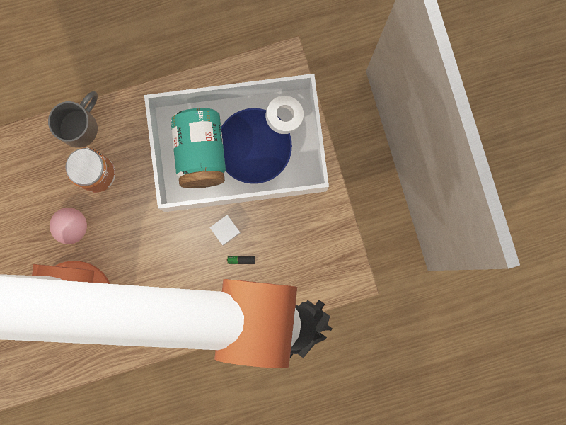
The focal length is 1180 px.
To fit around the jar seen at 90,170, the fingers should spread 7 centimeters.
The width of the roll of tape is 7 centimeters.
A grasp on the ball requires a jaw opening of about 7 centimeters.
